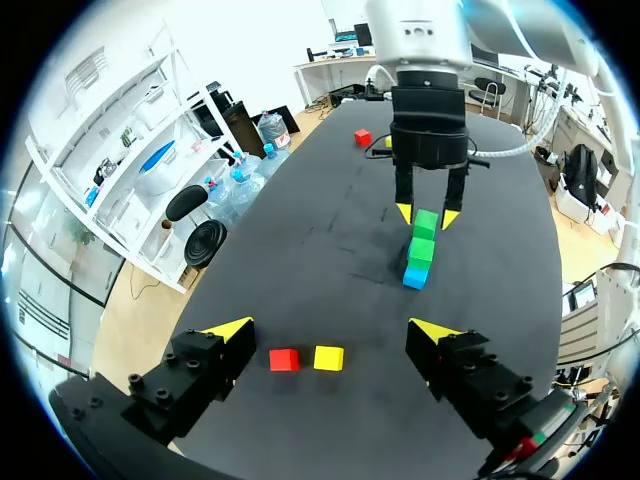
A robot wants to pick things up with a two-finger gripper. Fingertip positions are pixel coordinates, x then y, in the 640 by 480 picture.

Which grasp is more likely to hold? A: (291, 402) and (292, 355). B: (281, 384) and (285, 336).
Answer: B

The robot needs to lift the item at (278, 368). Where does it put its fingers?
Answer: [[279, 336], [300, 385]]

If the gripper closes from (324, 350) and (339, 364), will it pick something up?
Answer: No

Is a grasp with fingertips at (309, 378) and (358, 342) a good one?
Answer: Yes

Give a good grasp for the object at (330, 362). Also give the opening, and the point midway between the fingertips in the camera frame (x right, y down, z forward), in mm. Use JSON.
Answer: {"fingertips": [[312, 357], [350, 359]], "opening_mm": 53, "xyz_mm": [2, 150, 250]}

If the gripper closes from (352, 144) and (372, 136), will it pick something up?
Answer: Yes

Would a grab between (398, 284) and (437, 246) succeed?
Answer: Yes

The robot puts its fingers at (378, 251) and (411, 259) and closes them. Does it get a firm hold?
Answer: No

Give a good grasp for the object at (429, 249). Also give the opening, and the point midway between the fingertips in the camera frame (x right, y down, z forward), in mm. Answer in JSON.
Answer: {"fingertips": [[400, 261], [435, 269]], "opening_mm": 52, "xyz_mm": [119, 28, 267]}

